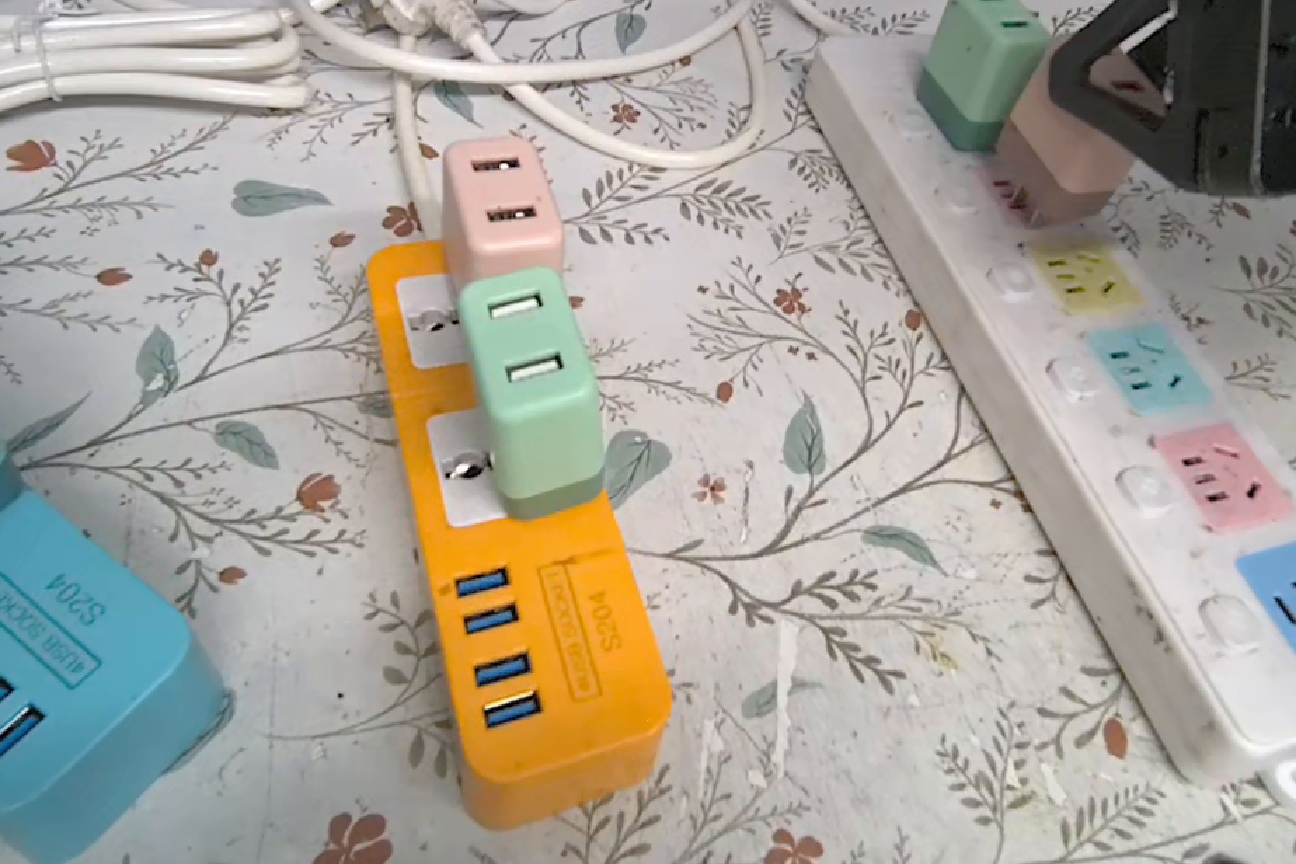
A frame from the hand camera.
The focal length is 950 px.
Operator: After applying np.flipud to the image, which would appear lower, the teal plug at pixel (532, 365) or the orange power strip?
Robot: The teal plug.
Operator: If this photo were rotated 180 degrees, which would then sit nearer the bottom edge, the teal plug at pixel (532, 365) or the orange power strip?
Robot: The teal plug.
